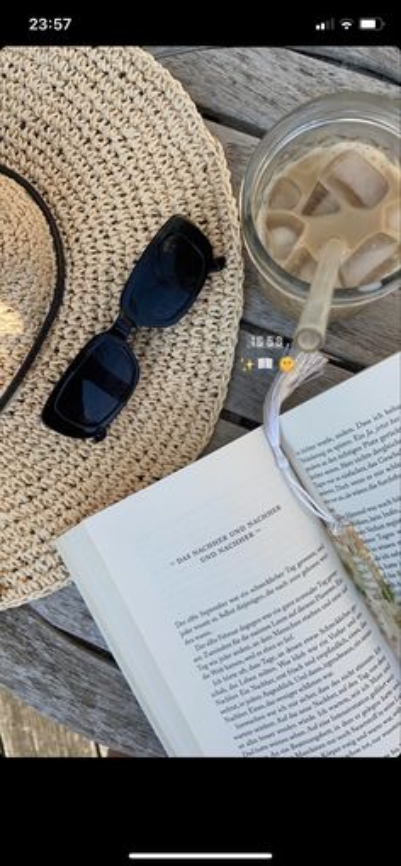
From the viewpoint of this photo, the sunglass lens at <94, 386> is 93.9 centimetres away.
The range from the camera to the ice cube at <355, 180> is 90.2 centimetres.
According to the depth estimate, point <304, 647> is 93.6 centimetres from the camera.
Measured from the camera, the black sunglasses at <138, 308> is 93.4 centimetres away.
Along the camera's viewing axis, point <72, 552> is 94.3 centimetres out.
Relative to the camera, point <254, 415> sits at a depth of 95.9 centimetres.
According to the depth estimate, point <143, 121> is 94.1 centimetres from the camera.
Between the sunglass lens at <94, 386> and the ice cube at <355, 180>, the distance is 18.6 centimetres.
